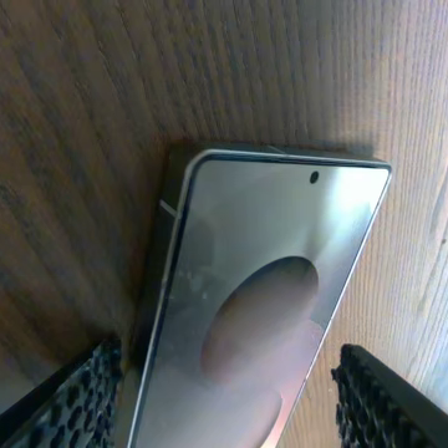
(1) Is the phone at a distance of less than 0.9 inches from the tips of the gripper fingers? Yes or no?
Solution: No.
